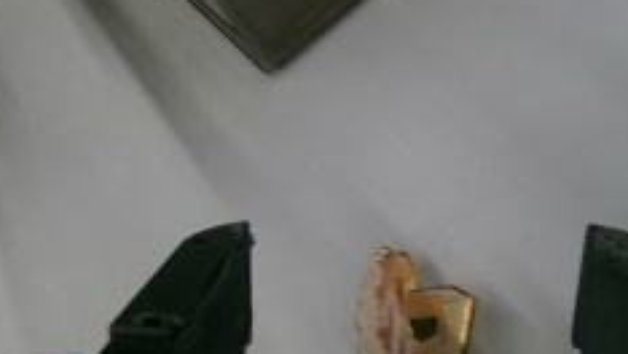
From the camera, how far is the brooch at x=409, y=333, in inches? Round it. Approx. 5 inches
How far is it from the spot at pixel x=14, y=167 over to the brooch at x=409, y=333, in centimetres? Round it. Approx. 17 centimetres
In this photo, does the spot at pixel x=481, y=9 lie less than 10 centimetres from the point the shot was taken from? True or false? False
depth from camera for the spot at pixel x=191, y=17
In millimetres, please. Approx. 224 millimetres
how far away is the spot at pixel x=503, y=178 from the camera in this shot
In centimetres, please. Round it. Approx. 14 centimetres
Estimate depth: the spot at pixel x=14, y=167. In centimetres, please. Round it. Approx. 22 centimetres
